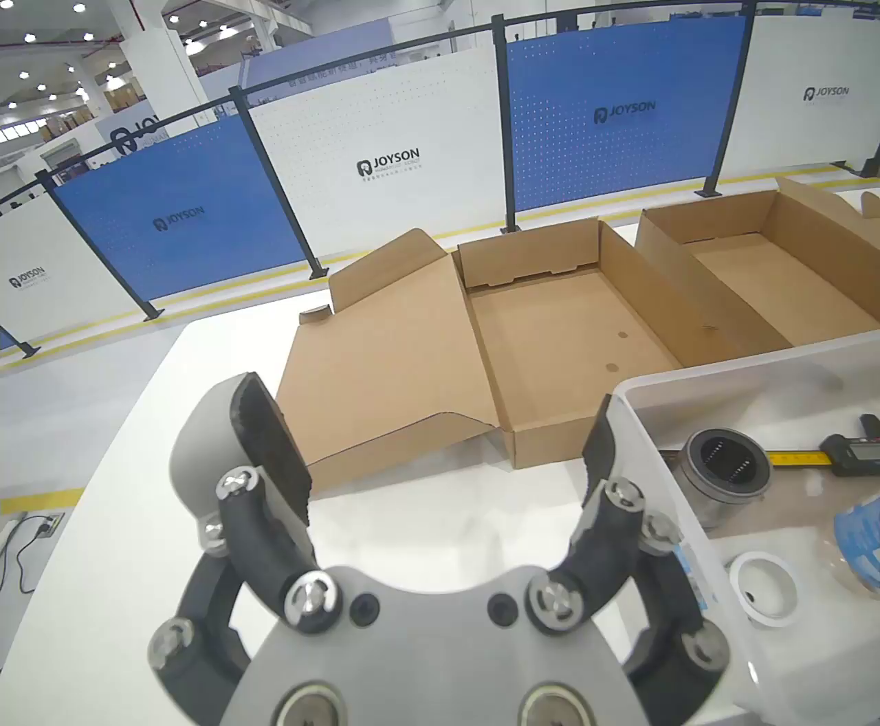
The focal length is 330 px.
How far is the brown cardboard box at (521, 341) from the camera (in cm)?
38.6
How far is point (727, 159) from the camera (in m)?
2.153
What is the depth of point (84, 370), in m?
2.233
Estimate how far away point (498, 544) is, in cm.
26.6
